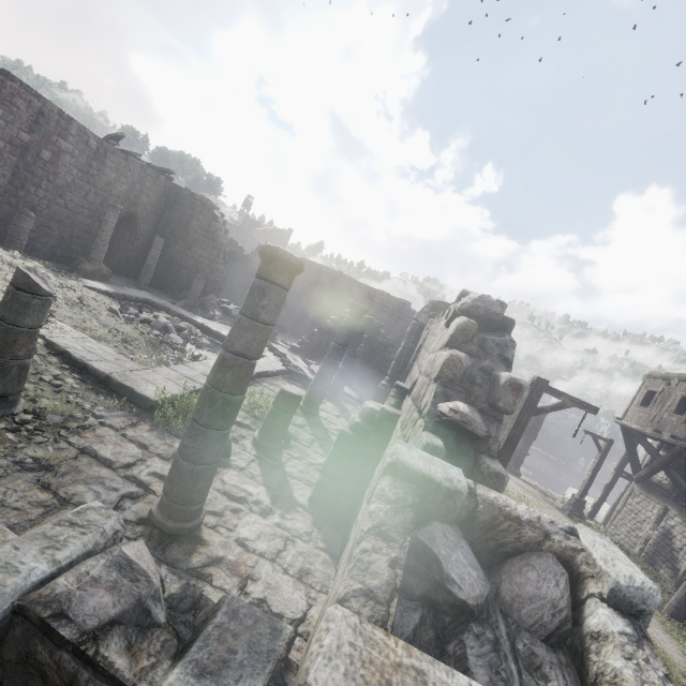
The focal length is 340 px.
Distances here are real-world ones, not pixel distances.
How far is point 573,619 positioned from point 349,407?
13094mm

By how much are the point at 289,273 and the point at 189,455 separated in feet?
8.79

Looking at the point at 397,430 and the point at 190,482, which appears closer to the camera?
the point at 190,482

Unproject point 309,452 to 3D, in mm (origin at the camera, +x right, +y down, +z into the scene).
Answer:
(-864, 2810, 8773)

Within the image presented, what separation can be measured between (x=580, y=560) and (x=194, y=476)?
164 inches

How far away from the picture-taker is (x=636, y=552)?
16.3 meters

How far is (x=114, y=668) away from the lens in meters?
1.51

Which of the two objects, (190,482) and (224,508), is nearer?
(190,482)

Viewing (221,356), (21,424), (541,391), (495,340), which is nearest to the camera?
(495,340)

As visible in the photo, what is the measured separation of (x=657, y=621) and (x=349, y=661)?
13570 millimetres

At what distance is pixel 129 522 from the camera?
4.45 m

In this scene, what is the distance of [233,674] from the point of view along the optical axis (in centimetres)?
167

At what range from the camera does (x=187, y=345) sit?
540 inches

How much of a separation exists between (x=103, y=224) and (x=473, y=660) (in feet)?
69.0

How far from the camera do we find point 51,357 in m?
7.31

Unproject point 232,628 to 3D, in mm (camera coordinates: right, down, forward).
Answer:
(-606, 1562, 1875)

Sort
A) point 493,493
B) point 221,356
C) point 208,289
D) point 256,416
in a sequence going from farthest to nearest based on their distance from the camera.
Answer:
point 208,289 → point 256,416 → point 221,356 → point 493,493

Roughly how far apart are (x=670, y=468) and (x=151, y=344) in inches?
891

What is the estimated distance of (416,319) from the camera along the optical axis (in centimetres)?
1517

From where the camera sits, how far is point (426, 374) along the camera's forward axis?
16.6 feet

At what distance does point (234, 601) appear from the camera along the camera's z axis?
2027mm

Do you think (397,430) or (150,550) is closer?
(150,550)

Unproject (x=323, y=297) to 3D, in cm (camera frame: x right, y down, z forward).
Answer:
(-180, -413, 3106)
